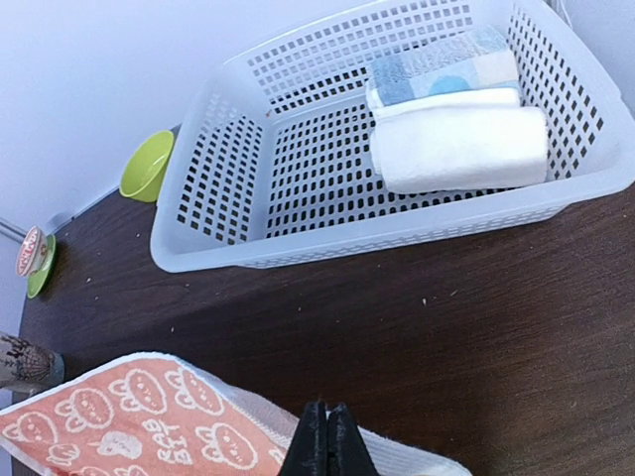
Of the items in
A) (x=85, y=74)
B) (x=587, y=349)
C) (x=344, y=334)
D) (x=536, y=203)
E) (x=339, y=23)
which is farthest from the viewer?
(x=85, y=74)

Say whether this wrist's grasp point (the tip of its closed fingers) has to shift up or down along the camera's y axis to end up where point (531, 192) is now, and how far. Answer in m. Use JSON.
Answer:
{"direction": "up", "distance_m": 0.076}

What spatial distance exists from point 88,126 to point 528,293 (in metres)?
0.62

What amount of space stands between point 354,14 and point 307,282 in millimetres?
270

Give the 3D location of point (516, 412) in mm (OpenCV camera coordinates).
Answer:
(134, 121, 183)

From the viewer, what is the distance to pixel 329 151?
0.34m

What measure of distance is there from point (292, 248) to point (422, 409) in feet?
0.49

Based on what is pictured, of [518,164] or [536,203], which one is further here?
[518,164]

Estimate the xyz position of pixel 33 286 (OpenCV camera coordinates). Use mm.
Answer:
(-631, 109, 539)

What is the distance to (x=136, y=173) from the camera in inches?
17.83

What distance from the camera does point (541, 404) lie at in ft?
0.58

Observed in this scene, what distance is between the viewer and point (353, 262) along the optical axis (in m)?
0.29

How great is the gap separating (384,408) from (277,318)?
0.12 metres

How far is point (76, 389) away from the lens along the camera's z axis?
132mm

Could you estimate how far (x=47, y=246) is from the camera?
0.54 m

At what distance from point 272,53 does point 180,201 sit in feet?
0.64

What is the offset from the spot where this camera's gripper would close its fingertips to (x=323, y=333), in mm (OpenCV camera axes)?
(0, 25, 176)

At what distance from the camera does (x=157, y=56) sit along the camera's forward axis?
37.0 centimetres

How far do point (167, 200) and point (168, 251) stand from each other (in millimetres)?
47

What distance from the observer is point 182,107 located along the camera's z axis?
0.45m

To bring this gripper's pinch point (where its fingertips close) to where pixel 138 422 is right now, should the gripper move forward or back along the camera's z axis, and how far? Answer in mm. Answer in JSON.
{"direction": "forward", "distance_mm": 42}

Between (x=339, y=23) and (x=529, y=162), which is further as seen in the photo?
(x=339, y=23)

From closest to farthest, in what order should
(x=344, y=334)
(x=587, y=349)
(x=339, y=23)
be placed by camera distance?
1. (x=587, y=349)
2. (x=344, y=334)
3. (x=339, y=23)

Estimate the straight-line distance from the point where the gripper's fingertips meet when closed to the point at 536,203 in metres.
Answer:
0.14

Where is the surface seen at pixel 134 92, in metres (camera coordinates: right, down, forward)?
(-0.276, -0.210, 0.410)

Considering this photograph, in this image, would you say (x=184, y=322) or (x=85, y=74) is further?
(x=85, y=74)

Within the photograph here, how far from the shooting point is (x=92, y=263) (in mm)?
474
